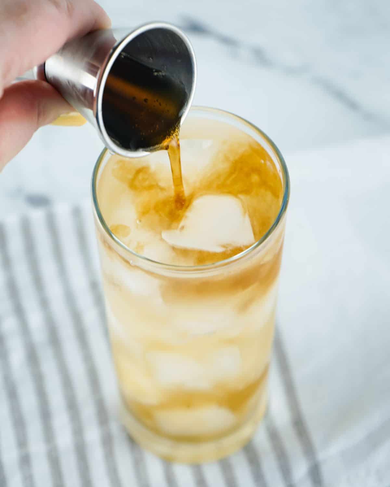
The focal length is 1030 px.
Q: Width across the stainless steel jigger near (x=123, y=82), please. Roughly is fine.
A: About 42 mm
